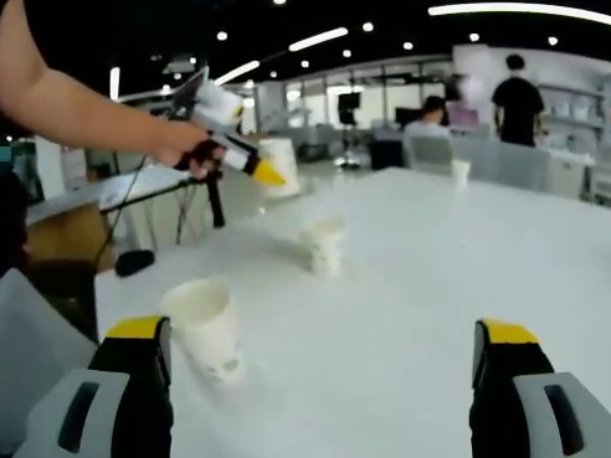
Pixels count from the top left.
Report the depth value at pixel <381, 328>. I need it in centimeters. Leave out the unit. 30.1
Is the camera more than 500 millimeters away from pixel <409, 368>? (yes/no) No
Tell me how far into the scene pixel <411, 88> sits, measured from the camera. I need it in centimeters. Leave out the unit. 469.0
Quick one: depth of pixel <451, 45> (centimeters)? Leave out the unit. 345.2
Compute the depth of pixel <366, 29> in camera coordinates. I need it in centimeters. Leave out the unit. 309.5
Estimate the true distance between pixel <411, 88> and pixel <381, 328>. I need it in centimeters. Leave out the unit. 578.6
